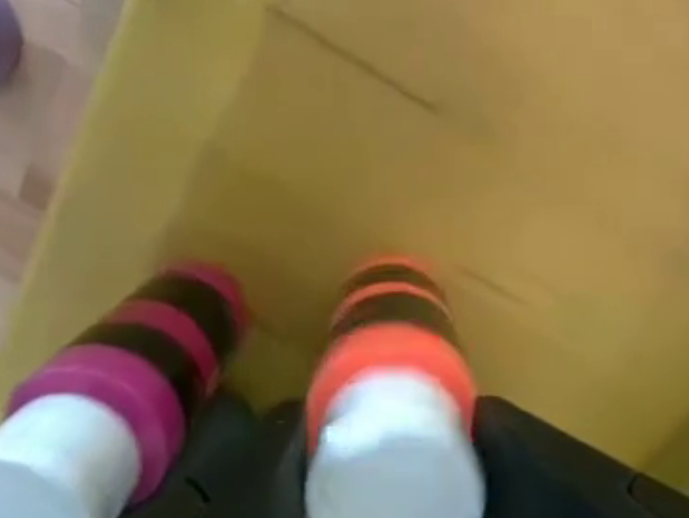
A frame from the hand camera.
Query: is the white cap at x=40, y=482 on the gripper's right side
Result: no
